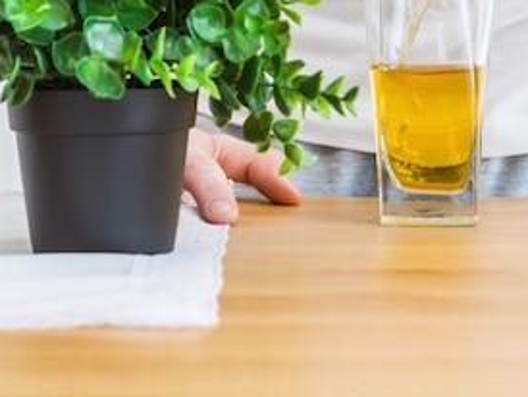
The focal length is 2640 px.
[request] Is the black plant pot at (103, 168) located more distant from the camera compared to the spot at pixel (359, 137)? Return a boolean.
[reply] false
[request] depth of the spot at pixel (455, 203)
Give it in m.
[reply] 1.54 metres
[request] Judge whether the drinking glass at (428, 85) lies more than 2.5 metres away from the camera. Return a boolean.
[reply] false
[request] Calculate the distance from the drinking glass at (428, 85) to the black plant pot at (103, 168). Give it in m.
[reply] 0.22 metres
[request] Quick one: depth of the spot at pixel (426, 151)? Give it in m.
[reply] 1.53 metres
